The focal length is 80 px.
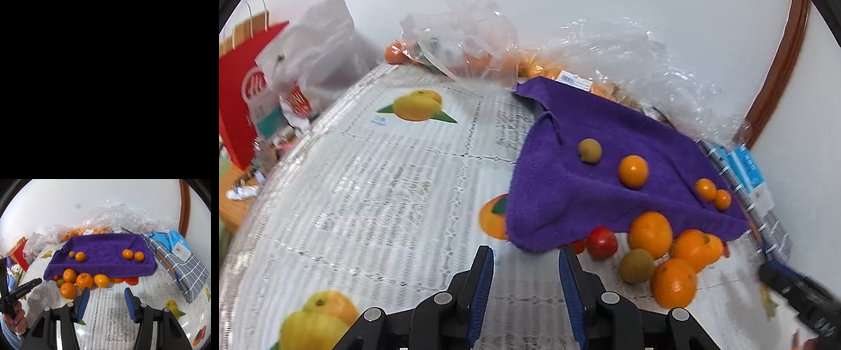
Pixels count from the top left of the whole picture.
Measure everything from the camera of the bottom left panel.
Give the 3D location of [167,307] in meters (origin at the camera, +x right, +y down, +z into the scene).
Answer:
(0.144, 0.092, 0.139)

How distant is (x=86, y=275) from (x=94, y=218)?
0.395 metres

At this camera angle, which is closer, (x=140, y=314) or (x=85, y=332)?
(x=140, y=314)

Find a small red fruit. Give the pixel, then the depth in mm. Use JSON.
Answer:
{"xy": [56, 277], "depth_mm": 211}

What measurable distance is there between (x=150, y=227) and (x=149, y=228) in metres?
0.015

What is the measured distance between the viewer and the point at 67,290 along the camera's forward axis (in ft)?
0.548

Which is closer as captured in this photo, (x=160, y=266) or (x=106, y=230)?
(x=160, y=266)

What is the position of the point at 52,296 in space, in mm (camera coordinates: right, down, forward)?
(-155, 81, 184)

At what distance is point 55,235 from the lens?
0.327m

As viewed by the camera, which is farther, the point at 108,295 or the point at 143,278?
the point at 143,278

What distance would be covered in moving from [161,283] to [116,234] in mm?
267

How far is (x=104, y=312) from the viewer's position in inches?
6.11

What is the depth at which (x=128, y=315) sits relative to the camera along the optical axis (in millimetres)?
144

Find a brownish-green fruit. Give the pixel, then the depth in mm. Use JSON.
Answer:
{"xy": [60, 283], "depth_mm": 191}

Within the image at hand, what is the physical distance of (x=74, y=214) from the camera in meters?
0.419

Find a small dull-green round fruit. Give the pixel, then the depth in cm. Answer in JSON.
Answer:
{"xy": [72, 254], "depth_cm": 28.0}

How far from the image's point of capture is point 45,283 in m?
0.220

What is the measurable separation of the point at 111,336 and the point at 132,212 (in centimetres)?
51.5

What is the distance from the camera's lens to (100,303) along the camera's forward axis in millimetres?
172

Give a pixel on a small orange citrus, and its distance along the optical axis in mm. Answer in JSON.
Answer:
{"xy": [80, 257], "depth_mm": 252}

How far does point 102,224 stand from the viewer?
0.411 metres
